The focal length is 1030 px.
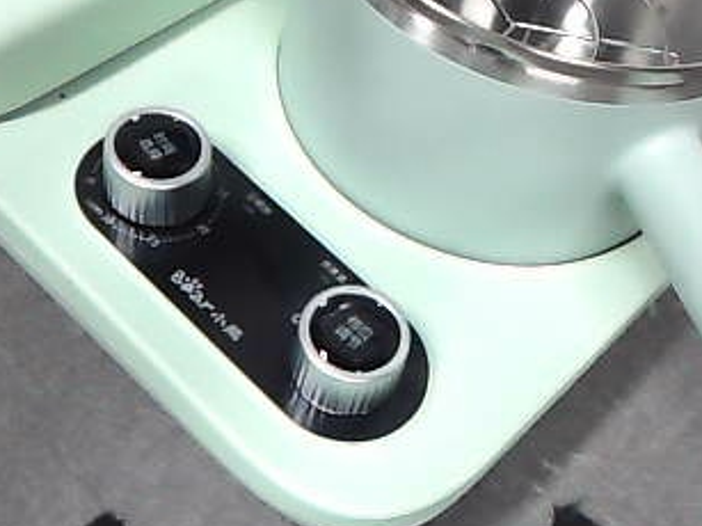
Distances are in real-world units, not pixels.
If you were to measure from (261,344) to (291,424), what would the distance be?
0.027 meters

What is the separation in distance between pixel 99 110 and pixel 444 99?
0.125m

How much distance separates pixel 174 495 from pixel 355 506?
0.254 ft

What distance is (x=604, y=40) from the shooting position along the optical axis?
0.374 m

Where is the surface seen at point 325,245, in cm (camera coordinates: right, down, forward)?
(-0.8, -0.6, 33.4)

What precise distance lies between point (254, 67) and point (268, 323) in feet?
0.349

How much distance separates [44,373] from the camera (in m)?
0.351

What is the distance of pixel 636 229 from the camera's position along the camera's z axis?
1.143ft

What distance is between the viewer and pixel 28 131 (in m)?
0.336

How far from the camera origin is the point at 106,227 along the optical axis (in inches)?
12.59

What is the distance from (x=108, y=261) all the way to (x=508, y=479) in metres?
0.157

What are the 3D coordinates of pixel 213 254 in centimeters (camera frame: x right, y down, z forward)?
(-4.3, -0.2, 32.3)

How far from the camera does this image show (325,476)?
0.290m

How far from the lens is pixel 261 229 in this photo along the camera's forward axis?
33.1 centimetres

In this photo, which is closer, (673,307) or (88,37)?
(88,37)

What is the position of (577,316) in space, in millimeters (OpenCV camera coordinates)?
(74, 18, 336)

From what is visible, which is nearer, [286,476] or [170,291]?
[286,476]

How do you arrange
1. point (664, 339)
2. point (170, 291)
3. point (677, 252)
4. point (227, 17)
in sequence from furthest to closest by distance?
point (664, 339), point (227, 17), point (170, 291), point (677, 252)

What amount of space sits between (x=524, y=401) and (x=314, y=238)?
0.084m

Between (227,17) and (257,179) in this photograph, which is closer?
(257,179)

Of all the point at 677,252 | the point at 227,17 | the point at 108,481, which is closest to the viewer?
the point at 677,252

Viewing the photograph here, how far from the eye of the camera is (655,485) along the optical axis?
14.53 inches

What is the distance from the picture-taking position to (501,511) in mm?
353
